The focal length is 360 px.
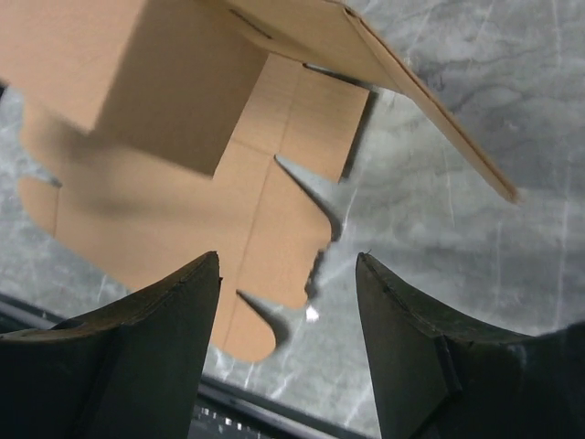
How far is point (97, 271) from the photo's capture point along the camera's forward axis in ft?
0.99

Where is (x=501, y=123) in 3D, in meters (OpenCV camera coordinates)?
(0.081, -0.038, 0.142)

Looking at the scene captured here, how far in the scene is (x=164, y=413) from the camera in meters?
0.09

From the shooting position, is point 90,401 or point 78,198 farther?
point 78,198

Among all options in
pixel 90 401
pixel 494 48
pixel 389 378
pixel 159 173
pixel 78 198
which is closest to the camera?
pixel 90 401

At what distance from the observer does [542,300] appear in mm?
151

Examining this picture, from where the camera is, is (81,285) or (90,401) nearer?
(90,401)

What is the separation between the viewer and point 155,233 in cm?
25.4

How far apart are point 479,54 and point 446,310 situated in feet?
0.35

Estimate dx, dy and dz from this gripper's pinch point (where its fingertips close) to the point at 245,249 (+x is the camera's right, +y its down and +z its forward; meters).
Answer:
(-0.027, 0.001, 0.070)

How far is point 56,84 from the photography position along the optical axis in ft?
0.35

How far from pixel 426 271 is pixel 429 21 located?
109mm

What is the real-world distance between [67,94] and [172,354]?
0.08 metres

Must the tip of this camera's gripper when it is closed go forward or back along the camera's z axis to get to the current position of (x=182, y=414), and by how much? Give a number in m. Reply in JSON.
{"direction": "back", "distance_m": 0.046}

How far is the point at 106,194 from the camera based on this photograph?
0.887 feet

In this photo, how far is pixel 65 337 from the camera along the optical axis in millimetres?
61

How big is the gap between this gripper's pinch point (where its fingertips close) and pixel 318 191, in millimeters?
52

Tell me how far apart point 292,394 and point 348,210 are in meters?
0.13

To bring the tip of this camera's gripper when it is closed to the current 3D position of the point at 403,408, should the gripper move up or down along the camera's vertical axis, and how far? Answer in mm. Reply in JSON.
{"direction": "down", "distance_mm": 25}

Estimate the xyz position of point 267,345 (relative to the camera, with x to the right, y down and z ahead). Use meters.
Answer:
(-0.020, 0.081, 0.229)

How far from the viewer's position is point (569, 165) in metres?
0.14

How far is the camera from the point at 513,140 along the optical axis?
142 mm

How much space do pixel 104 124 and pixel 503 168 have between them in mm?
146

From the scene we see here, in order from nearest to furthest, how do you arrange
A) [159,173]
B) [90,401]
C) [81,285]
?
[90,401]
[159,173]
[81,285]

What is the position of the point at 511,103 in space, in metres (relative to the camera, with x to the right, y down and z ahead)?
(0.083, -0.045, 0.140)

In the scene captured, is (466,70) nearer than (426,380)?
No

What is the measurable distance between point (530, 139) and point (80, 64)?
158mm
